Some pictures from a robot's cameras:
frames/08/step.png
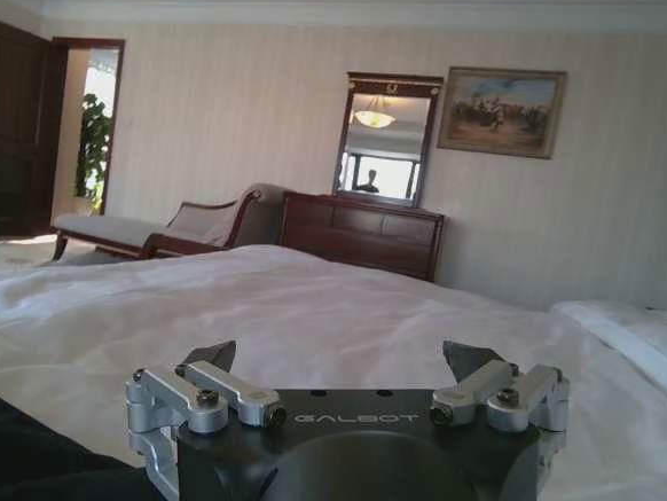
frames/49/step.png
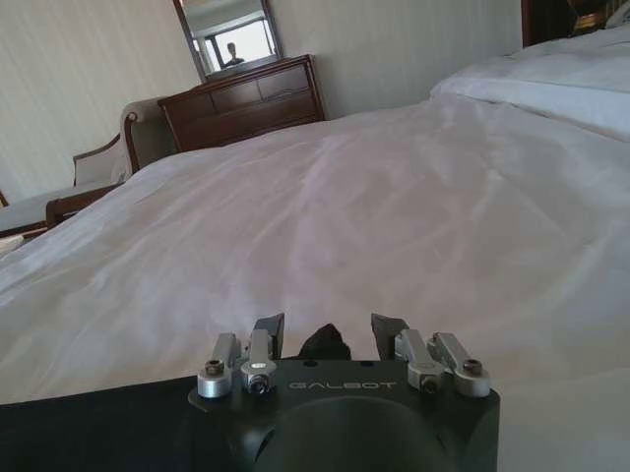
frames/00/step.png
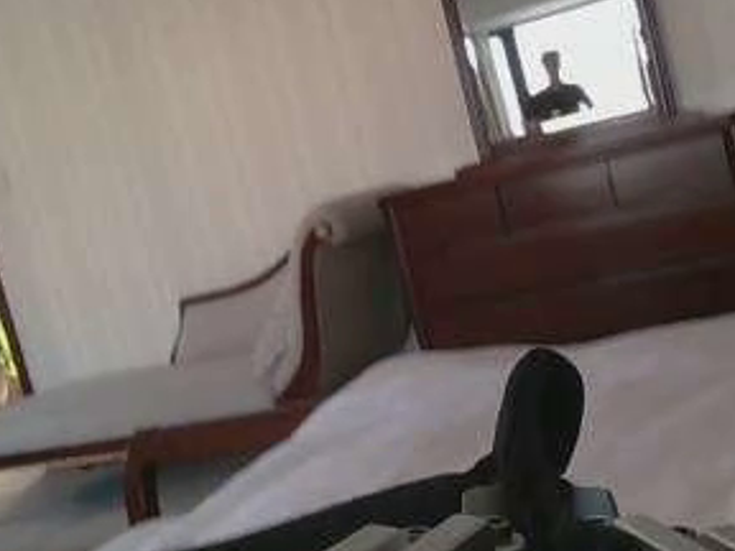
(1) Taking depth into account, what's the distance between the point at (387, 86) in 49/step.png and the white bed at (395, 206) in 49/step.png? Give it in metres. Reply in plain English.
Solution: approx 2.95 metres
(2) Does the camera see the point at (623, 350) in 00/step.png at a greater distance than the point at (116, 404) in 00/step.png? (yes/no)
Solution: No.
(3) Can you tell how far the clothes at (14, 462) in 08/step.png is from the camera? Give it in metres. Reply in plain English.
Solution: 0.29 metres from the camera.
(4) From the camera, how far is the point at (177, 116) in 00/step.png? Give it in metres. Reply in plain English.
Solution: The depth is 4.11 metres.
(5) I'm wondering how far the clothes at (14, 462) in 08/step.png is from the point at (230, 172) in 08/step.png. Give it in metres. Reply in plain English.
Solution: Around 3.84 metres, point to point.
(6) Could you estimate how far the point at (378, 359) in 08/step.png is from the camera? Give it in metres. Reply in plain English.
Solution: About 0.62 metres from the camera.
